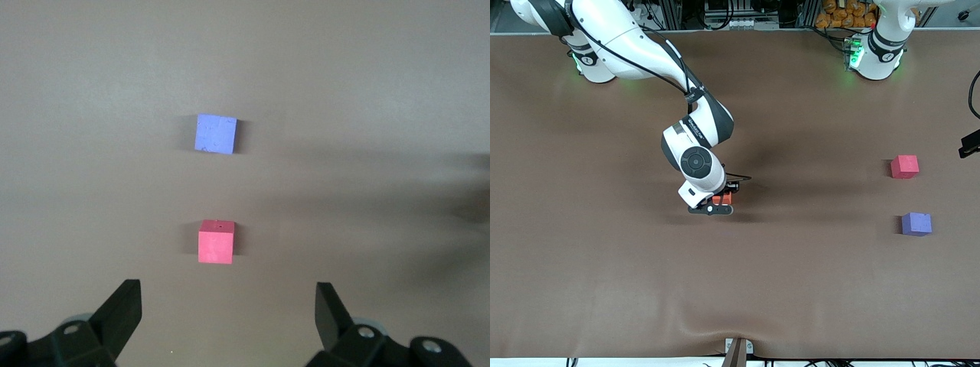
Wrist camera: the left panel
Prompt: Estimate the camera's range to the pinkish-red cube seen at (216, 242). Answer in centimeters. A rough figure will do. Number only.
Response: 52

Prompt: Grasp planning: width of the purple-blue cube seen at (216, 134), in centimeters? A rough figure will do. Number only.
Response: 6

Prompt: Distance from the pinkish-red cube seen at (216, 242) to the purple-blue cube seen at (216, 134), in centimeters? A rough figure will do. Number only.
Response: 19

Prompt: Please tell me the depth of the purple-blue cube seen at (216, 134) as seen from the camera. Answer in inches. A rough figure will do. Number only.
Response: 19

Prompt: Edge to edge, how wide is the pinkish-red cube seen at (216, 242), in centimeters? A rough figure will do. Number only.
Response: 6

